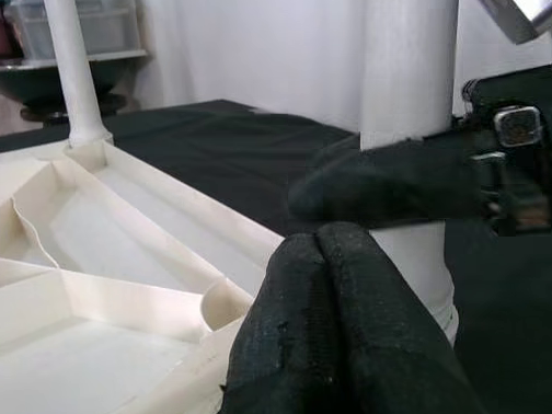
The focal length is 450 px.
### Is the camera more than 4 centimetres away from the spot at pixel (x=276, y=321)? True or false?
true

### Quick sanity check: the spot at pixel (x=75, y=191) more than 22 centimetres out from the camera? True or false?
true

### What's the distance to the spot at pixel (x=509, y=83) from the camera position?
approx. 14 centimetres

